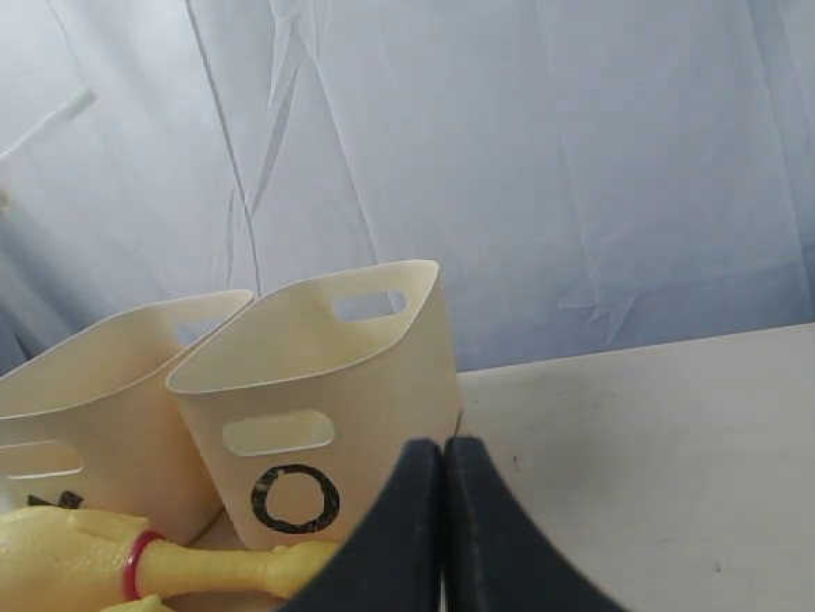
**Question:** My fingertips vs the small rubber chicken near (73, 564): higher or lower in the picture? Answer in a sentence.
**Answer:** The fingertips are higher in the picture.

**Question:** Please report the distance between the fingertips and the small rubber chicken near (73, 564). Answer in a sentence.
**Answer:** The gap from the gripper tips to the small rubber chicken near (73, 564) is around 0.425 m.

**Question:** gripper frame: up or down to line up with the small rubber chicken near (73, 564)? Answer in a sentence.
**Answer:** To aim directly at the small rubber chicken near (73, 564), the end effector must shift, in its own frame, down.

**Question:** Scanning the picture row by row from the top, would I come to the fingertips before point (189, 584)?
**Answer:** Yes.

